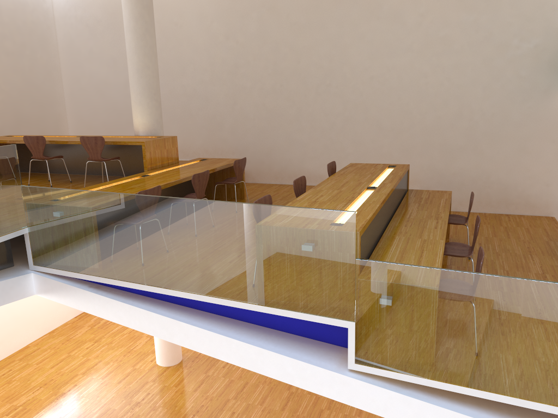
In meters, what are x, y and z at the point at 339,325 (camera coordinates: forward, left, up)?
(3.33, -0.42, -0.81)

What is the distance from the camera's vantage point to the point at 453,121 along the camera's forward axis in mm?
7153

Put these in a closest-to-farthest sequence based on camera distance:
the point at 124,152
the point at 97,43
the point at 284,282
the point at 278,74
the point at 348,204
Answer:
1. the point at 284,282
2. the point at 348,204
3. the point at 124,152
4. the point at 278,74
5. the point at 97,43

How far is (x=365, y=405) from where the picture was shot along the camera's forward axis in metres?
3.32

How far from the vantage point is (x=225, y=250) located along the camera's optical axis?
3.61 meters

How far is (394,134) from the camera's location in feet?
24.6

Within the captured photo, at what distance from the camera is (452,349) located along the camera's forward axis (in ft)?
9.95

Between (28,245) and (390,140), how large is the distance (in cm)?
526

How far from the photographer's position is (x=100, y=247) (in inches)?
164

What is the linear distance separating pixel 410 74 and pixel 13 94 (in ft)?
22.1

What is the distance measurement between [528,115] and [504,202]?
4.22ft

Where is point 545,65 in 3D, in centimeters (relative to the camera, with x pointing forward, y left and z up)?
(658, -363, 196)

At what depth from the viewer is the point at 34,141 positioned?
6.49 meters

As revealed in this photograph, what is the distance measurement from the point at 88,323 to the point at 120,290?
626 cm

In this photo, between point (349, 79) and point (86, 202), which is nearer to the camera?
point (86, 202)

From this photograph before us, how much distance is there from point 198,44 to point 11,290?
5435mm

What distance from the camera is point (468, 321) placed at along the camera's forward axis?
2951 mm

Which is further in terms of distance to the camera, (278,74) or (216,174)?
(278,74)

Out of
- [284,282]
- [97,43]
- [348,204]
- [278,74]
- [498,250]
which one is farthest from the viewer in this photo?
[97,43]

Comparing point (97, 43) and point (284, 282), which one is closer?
point (284, 282)

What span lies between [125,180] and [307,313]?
310 centimetres

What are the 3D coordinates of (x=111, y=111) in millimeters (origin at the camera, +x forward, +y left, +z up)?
(9260, 3211, 1864)

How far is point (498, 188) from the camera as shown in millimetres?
7141
